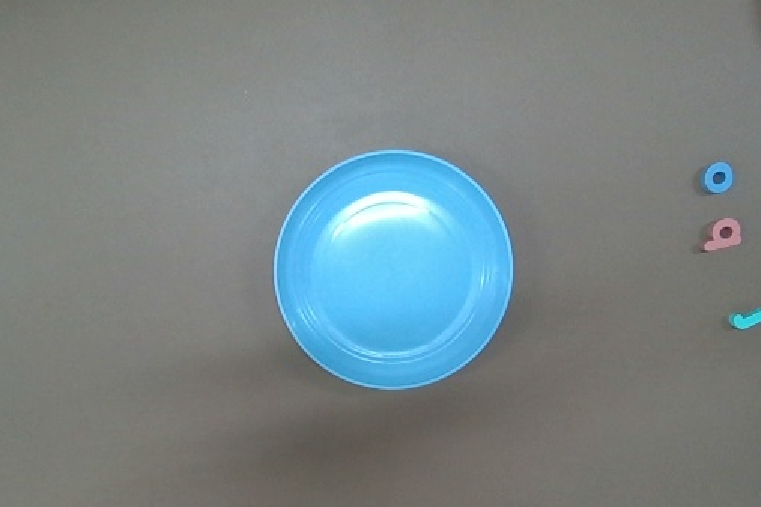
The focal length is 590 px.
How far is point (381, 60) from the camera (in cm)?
47.6
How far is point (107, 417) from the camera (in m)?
0.521
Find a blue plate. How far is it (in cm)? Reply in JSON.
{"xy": [393, 253], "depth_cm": 49.6}
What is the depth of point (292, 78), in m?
0.477
